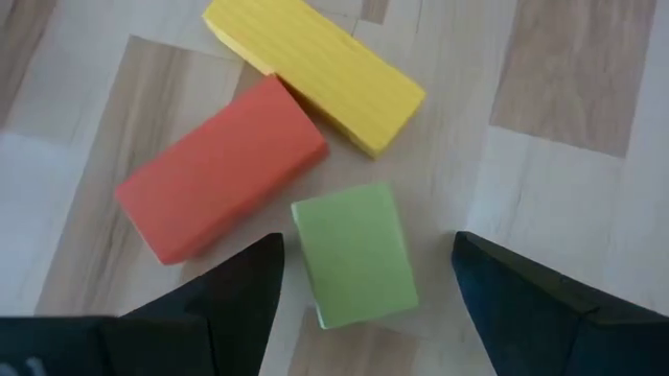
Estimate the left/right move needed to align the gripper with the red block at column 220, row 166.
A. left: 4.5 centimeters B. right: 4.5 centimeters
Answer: A.
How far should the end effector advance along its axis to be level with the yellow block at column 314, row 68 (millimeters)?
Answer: 15 millimeters.
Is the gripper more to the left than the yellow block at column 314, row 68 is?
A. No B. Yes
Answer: A.
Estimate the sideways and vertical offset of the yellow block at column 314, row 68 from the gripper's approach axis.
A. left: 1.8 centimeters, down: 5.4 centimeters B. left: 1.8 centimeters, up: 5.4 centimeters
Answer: B.
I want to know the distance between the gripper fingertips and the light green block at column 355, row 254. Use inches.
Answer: 0.6 inches.
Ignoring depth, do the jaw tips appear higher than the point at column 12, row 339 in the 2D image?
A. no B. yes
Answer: B.
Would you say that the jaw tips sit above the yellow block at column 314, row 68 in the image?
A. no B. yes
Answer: A.
